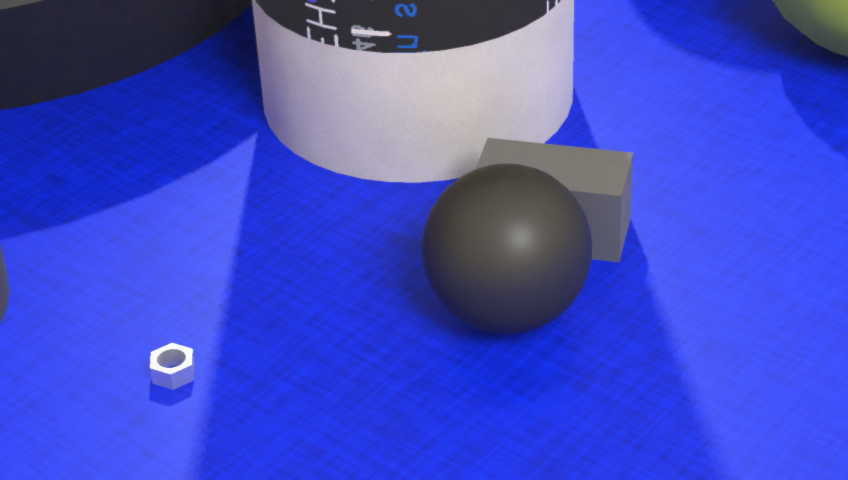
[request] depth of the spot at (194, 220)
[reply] 47.0 centimeters
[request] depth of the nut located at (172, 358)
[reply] 42.3 centimeters
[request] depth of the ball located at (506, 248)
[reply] 40.2 centimeters
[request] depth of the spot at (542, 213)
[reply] 40.5 centimeters
